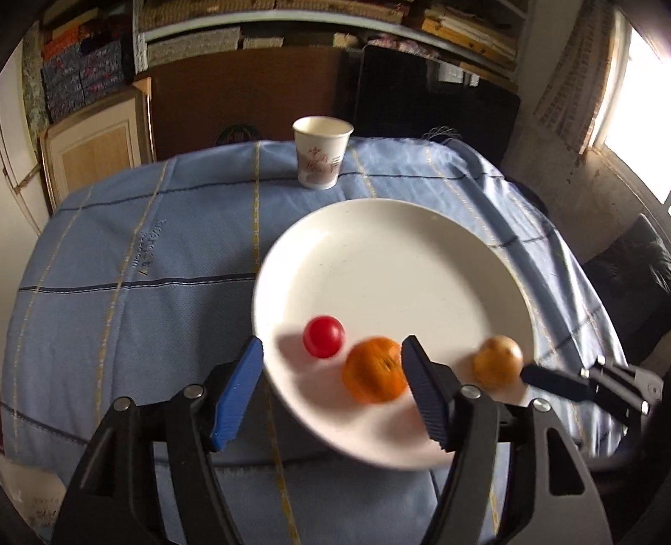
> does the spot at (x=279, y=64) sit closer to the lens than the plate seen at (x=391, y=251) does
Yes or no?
No.
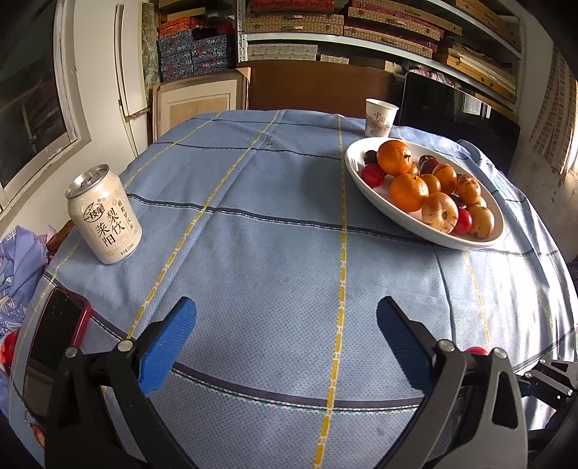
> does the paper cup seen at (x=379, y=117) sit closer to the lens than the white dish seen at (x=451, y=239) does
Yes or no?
No.
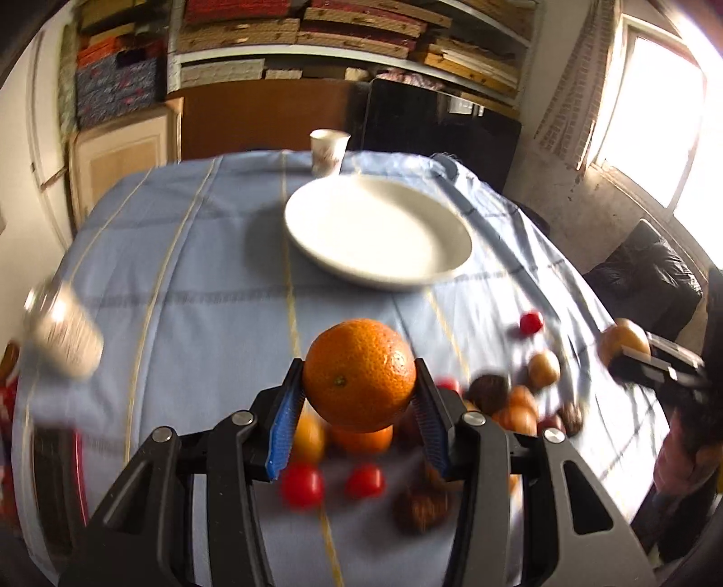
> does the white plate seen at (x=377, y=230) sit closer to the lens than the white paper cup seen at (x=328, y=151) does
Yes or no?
Yes.
